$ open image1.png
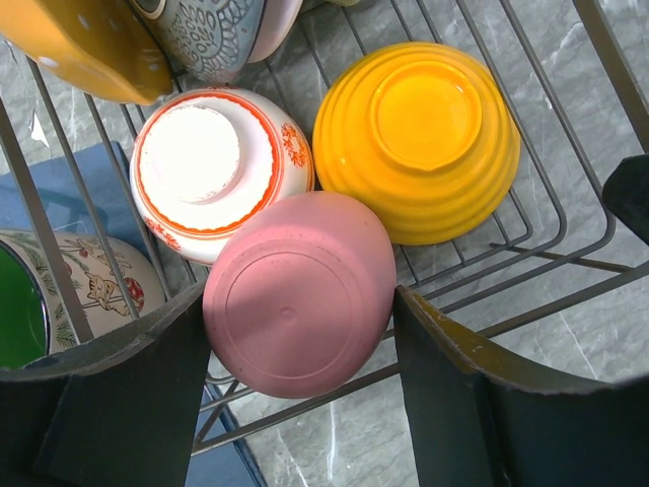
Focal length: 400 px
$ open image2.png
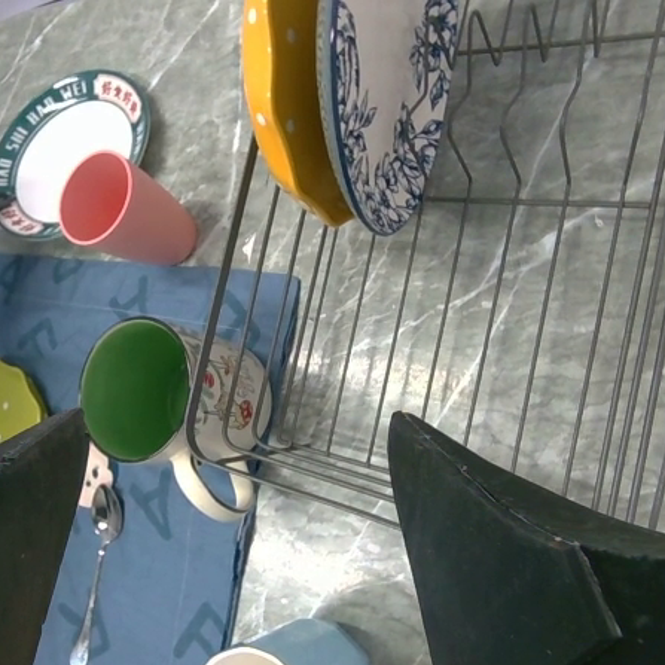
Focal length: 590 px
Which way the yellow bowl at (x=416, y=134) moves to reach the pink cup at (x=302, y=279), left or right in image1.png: left.
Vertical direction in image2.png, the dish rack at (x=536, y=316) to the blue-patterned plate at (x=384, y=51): up.
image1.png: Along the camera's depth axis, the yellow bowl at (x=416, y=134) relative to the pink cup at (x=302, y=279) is farther.
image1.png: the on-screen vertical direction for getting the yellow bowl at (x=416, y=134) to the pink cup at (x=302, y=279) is down
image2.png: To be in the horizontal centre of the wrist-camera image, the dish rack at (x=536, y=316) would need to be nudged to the left.
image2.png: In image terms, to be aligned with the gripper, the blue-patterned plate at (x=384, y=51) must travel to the left.
